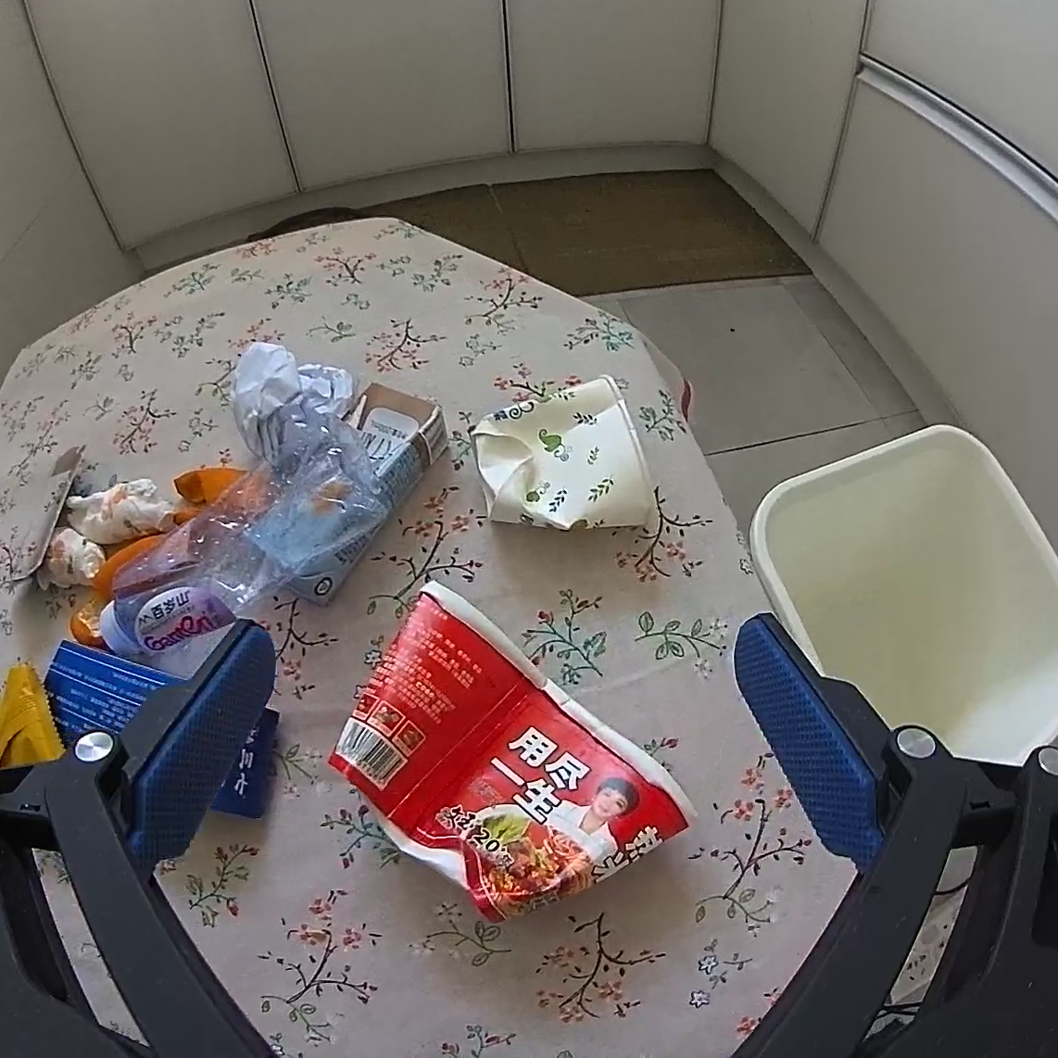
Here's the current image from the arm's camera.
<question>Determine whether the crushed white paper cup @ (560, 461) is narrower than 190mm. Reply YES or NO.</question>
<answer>YES</answer>
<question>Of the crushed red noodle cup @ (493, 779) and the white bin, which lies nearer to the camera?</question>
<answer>the crushed red noodle cup</answer>
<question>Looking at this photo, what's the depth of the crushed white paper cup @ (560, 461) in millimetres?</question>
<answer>about 288mm</answer>
